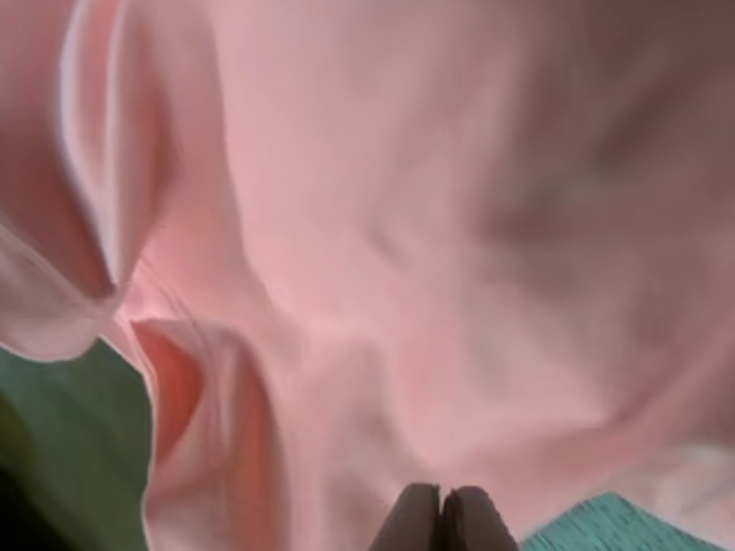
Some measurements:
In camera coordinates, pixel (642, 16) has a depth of 0.104 metres.
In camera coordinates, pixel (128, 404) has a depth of 0.251 metres.
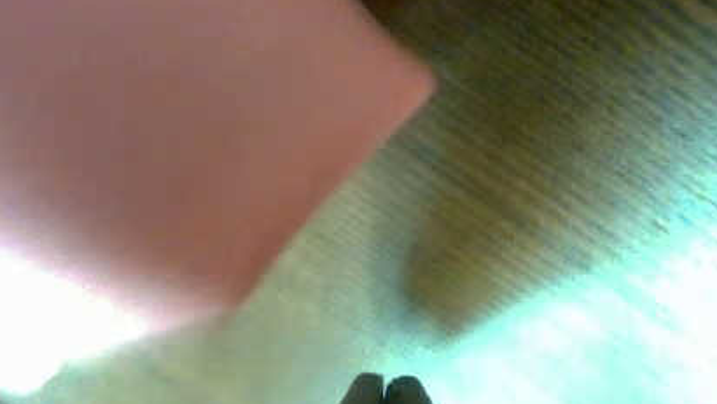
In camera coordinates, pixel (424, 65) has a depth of 0.065 metres.
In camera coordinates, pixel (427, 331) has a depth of 0.093 metres.
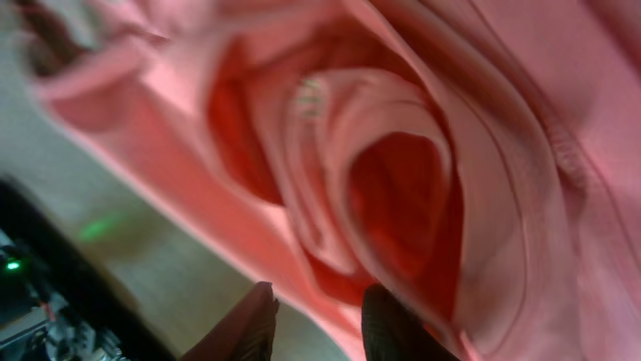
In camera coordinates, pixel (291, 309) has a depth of 0.189 metres.
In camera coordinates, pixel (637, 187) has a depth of 0.092 metres.
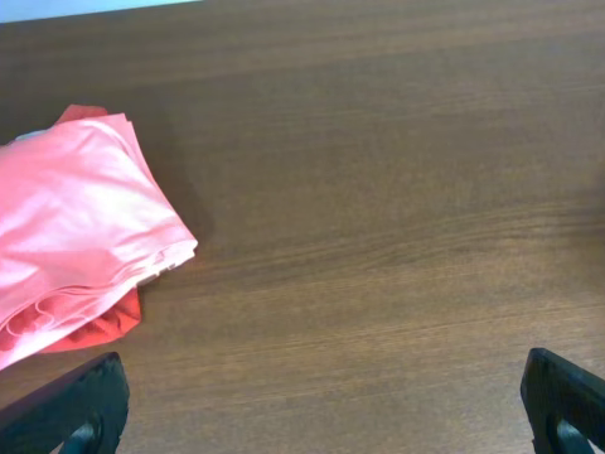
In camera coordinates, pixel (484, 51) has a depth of 0.495 metres.
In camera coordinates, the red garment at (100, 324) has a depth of 0.356 metres.
